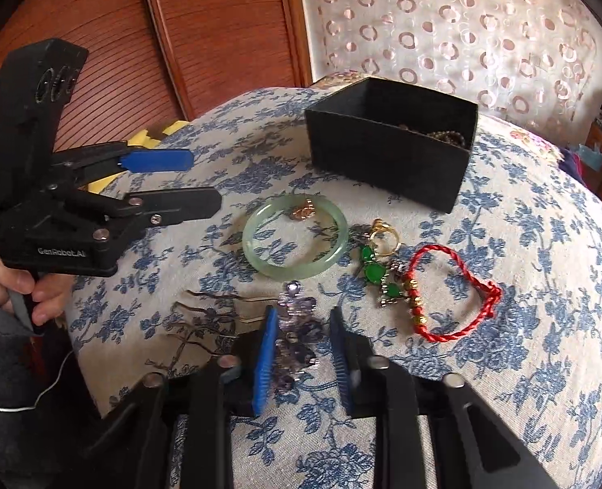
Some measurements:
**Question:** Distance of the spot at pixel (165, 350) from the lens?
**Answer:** 12.9 centimeters.

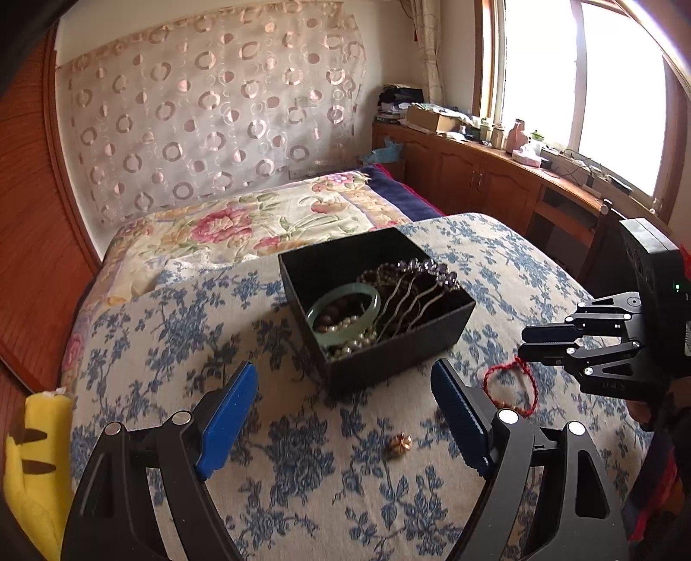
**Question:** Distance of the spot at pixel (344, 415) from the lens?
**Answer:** 18.6 centimeters.

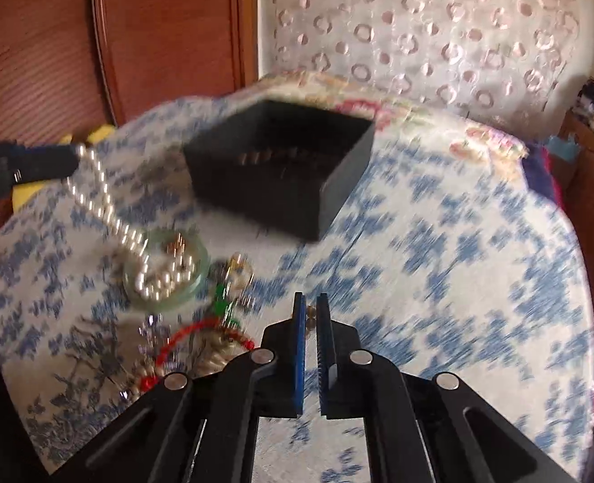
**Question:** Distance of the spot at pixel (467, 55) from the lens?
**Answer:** 129.1 centimeters.

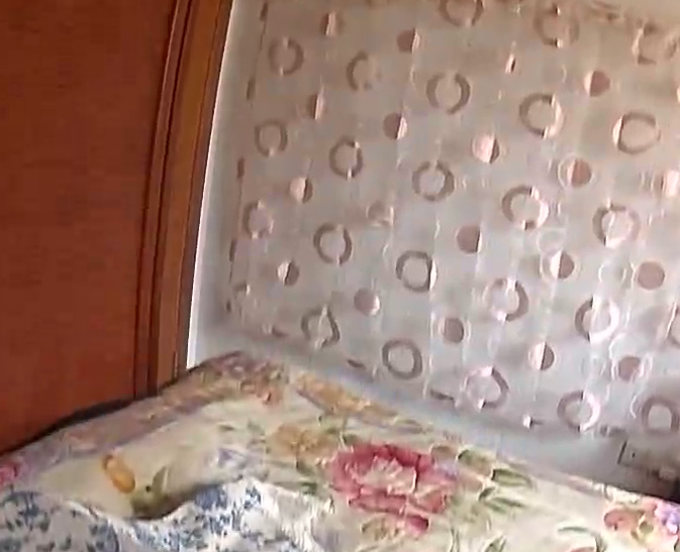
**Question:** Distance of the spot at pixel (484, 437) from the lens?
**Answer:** 215.4 centimeters.

